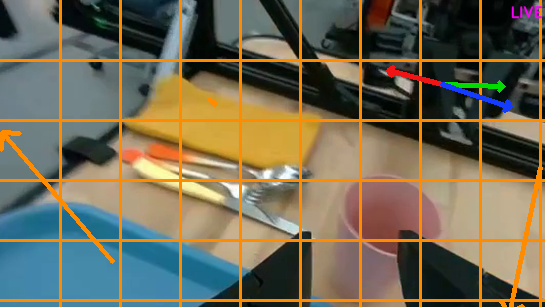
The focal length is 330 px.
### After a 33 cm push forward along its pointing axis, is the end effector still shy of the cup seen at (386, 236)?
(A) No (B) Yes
A

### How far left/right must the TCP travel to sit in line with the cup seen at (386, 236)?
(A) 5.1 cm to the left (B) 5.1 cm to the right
B

